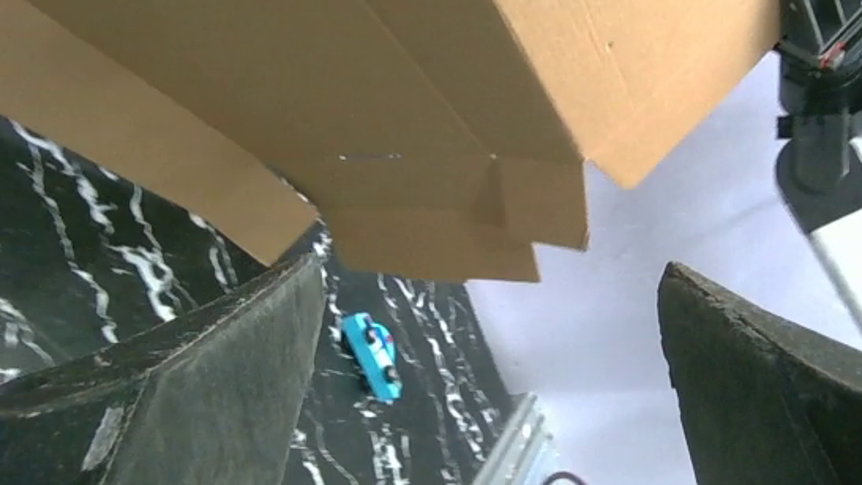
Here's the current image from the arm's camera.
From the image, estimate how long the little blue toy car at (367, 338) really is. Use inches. roughly 3 inches
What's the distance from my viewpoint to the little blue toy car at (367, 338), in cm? roughly 53 centimeters
